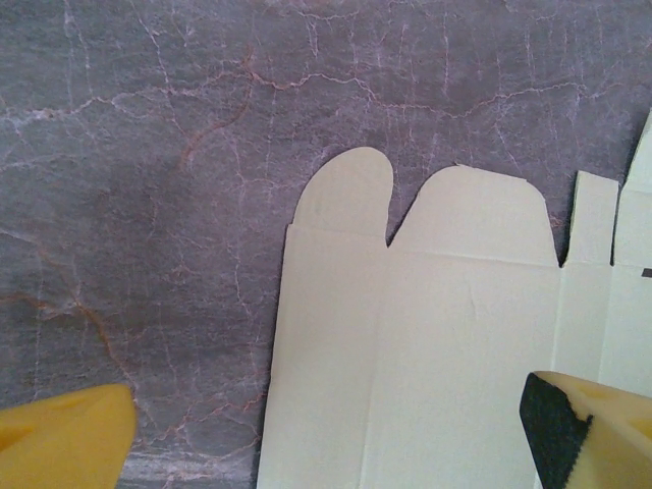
(1) I'm wondering how far point 29,232 is from point 378,75. (in centimetres) Tell me briefly.
Solution: About 12.3 cm, straight-line.
(2) Work out how far point 513,263 is from the camera's viewpoint. (in centimetres) Tell me briefly.
Solution: About 18.4 cm from the camera.
(3) Distance from camera: which is greater, point 515,30 or point 38,116? Tell me briefly.
Solution: Point 515,30, by depth.
(4) camera to point 378,75 distance pls
(in centimetres) Tell me briefly.
Solution: 14.7 cm or so.
(5) Point 513,263 from point 144,182, distance, in centimetres? Tell me briefly.
Solution: Straight line: 15.8 cm.
(6) Estimate how far from the lens point 306,282 is. (in centimetres) Tell me briefly.
Solution: Roughly 14.4 cm from the viewpoint.
